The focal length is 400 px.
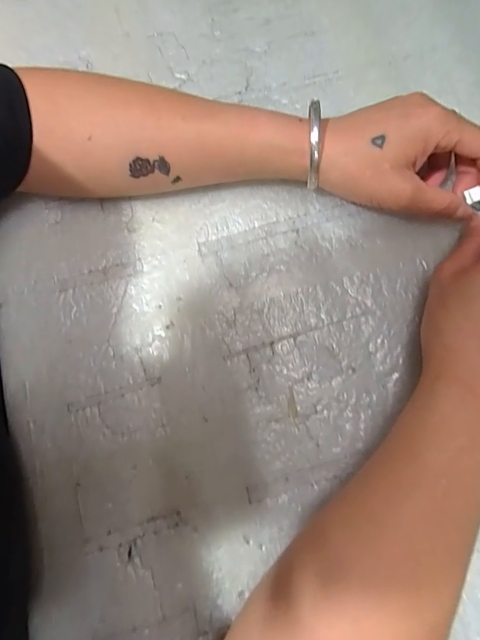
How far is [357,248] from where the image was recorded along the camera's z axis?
10.71 inches

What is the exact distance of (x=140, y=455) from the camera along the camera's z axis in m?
0.26

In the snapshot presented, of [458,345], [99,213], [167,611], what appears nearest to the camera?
[458,345]

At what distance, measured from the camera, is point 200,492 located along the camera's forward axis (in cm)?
26.1

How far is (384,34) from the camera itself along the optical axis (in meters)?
0.29

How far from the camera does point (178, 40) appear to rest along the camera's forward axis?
292 millimetres

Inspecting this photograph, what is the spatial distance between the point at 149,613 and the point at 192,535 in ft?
0.14

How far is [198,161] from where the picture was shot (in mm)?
242

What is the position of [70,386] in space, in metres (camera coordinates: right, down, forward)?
(-0.108, 0.038, 0.265)

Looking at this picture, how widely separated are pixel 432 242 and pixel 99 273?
0.23 metres

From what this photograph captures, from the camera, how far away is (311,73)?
28.5 centimetres

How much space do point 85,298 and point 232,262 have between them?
10.2 centimetres

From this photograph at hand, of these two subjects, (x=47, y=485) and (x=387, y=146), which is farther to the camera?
(x=47, y=485)

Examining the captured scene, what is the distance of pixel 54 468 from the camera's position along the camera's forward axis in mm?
262

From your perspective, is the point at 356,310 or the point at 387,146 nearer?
the point at 387,146

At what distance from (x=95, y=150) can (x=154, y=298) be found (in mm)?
102

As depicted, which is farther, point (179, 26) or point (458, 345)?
point (179, 26)

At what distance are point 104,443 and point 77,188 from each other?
16.4 cm

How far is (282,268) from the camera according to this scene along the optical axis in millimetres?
269

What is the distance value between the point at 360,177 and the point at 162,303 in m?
0.15

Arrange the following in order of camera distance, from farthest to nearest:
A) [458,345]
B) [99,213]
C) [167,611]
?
[99,213]
[167,611]
[458,345]

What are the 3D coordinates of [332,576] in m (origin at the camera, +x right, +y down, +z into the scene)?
(0.042, 0.113, 0.205)

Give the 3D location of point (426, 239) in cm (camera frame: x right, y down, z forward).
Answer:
(13.0, -5.9, 27.3)
